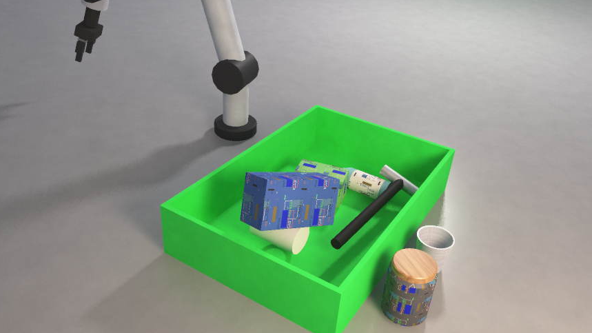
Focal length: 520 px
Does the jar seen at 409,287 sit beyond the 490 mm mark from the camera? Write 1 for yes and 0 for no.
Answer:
1
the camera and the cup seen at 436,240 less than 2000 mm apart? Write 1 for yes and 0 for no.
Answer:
1
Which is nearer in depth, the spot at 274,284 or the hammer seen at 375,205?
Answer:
the spot at 274,284
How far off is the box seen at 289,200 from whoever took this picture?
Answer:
964 mm
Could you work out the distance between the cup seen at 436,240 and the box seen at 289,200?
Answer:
346 mm
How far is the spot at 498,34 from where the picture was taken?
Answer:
2582 mm
